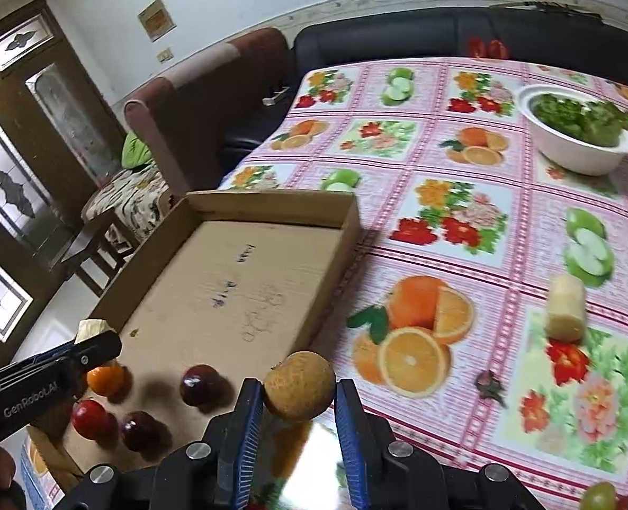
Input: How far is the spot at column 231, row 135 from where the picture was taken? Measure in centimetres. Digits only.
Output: 132.8
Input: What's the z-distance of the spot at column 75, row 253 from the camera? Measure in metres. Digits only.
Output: 1.371
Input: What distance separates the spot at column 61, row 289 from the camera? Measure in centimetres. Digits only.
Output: 231.6
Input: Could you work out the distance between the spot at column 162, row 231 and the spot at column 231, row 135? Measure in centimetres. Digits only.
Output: 113.7
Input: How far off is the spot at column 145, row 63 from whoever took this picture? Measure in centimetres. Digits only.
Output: 211.3
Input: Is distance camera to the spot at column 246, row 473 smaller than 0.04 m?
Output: Nope
